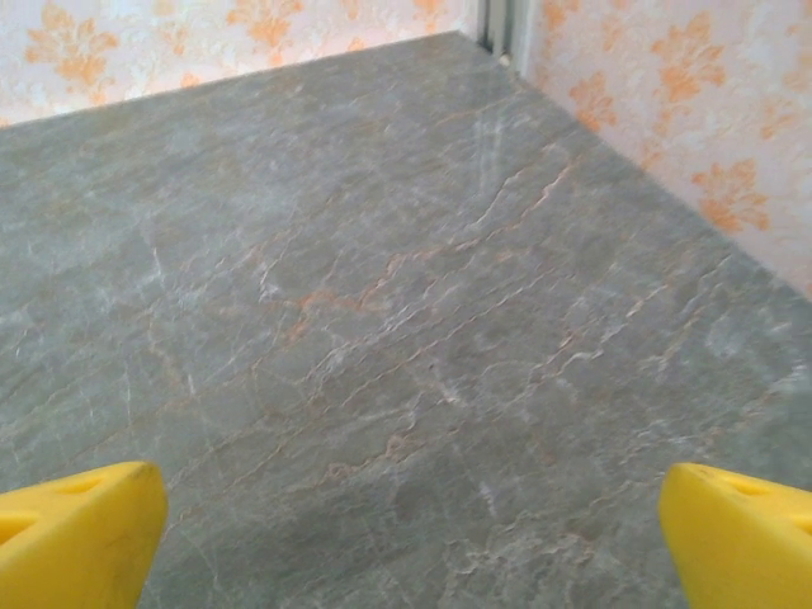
Projected onto the approach axis, the distance from the fingertips to the wallpaper seen at (694, 88) comes to 270 mm.
You point straight at the wallpaper seen at (694, 88) after moving 179 mm to the right and 57 mm up.
